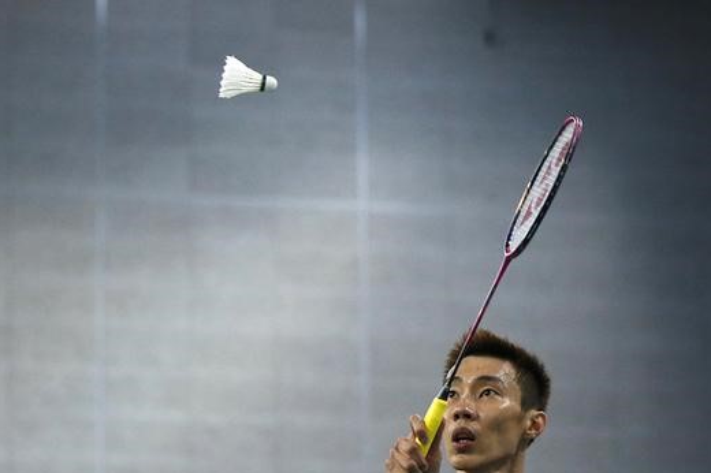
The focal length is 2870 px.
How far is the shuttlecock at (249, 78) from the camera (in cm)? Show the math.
Endpoints: (219, 81), (278, 81)
True size ~ 20.1 cm
Size in pixels = 278 - 219 = 59 px
Depth = focal length * true size / size in pixels = 2870 * 20.1 / 59 = 977.7 cm
